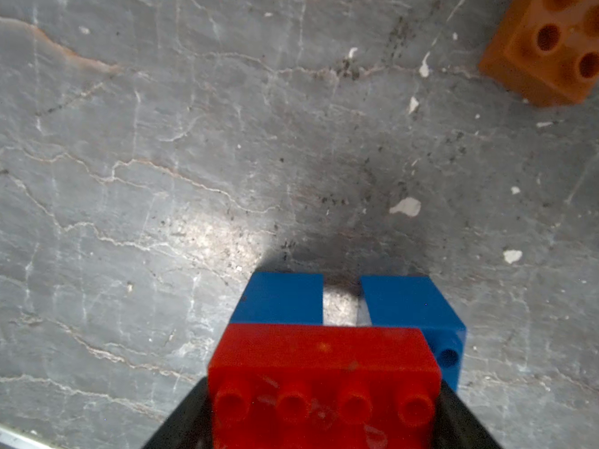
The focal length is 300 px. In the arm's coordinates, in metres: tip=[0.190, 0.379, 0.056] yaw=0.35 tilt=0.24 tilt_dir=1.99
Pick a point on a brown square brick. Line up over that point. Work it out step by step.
Brown square brick: pixel (564, 28)
Where the gripper would land: (327, 392)
Offset right in the picture ≈ 0.072 m
Offset up in the picture ≈ 0.104 m
Picture right, in the arm's axes = (cos(yaw), sin(yaw)) = (cos(0.35), sin(0.35)) = (0.939, 0.343)
Picture up, in the arm's axes = (-sin(yaw), cos(yaw)) = (-0.343, 0.939)
Move = offset right · picture right + offset up · picture up = 0.072 · (0.939, 0.343) + 0.104 · (-0.343, 0.939) = (0.032, 0.122) m
New position = tip + move = (0.190, 0.379) + (0.032, 0.122) = (0.222, 0.501) m
Distance to move = √(0.032² + 0.122²) = 0.126 m
Already lined up (within 0.02 m)? 0.126 ≥ 0.02, so no
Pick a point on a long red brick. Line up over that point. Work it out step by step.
Long red brick: pixel (322, 356)
Where the gripper would land: (327, 392)
Offset right in the picture ≈ -0.001 m
Offset up in the picture ≈ 0.016 m
Picture right, in the arm's axes = (cos(yaw), sin(yaw)) = (cos(0.35), sin(0.35)) = (0.939, 0.343)
Picture up, in the arm's axes = (-sin(yaw), cos(yaw)) = (-0.343, 0.939)
Move = offset right · picture right + offset up · picture up = -0.001 · (0.939, 0.343) + 0.016 · (-0.343, 0.939) = (-0.006, 0.015) m
New position = tip + move = (0.190, 0.379) + (-0.006, 0.015) = (0.184, 0.394) m
Distance to move = √((-0.006)² + 0.015²) = 0.016 m
Already lined up (within 0.02 m)? 0.016 < 0.02, so yes
